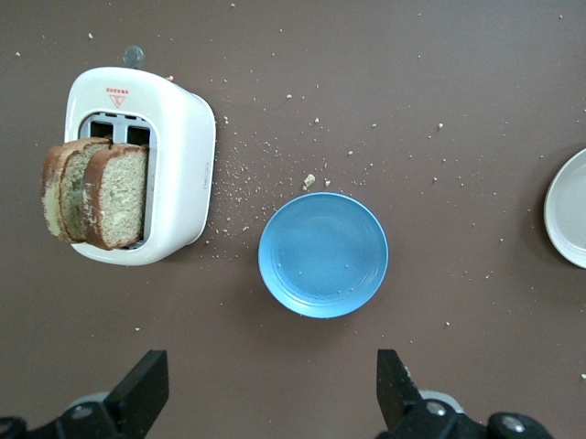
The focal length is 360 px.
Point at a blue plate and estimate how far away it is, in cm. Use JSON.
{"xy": [324, 249], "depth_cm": 55.9}
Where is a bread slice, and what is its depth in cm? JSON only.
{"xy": [114, 178], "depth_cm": 34.6}
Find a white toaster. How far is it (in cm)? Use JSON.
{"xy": [135, 105], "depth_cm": 37.9}
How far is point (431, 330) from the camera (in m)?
0.582
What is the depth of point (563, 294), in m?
0.565
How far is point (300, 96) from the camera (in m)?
0.528
